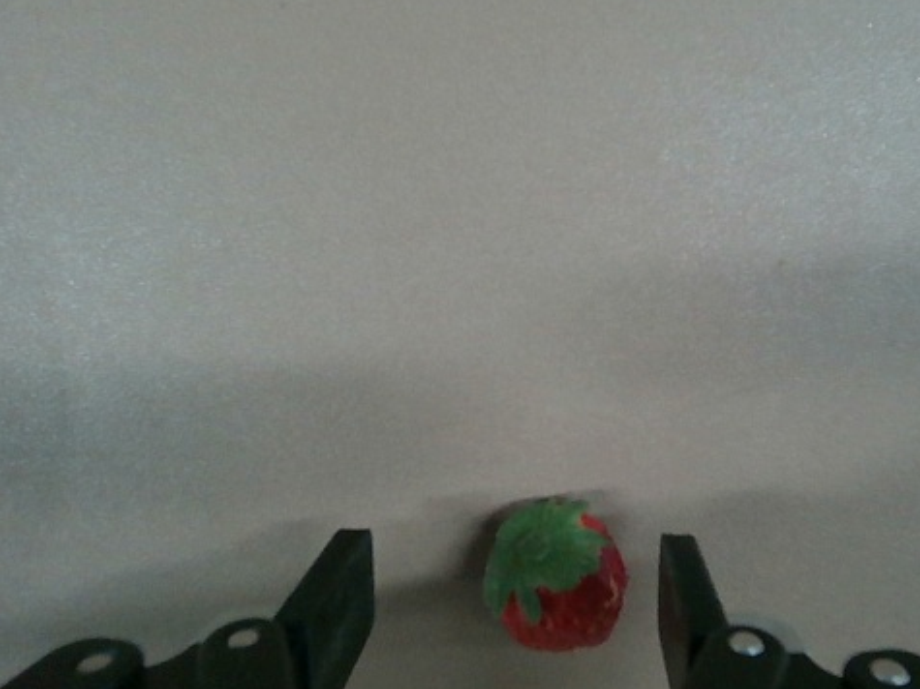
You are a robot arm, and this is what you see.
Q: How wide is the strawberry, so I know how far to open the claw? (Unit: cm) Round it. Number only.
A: 3
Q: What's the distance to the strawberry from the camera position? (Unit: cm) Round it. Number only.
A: 15
